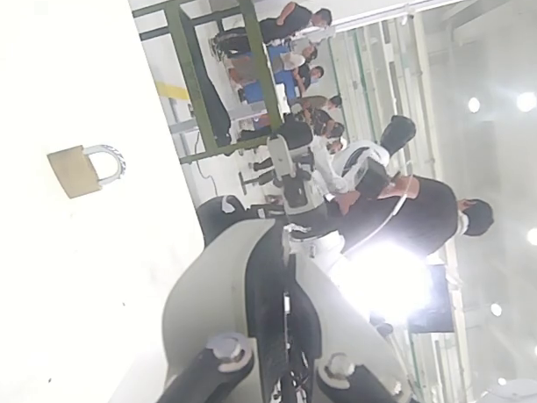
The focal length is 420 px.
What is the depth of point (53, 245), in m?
0.357
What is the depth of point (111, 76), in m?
0.558
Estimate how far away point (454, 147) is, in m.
5.175
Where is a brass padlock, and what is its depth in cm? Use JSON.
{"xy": [73, 168], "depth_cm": 38.2}
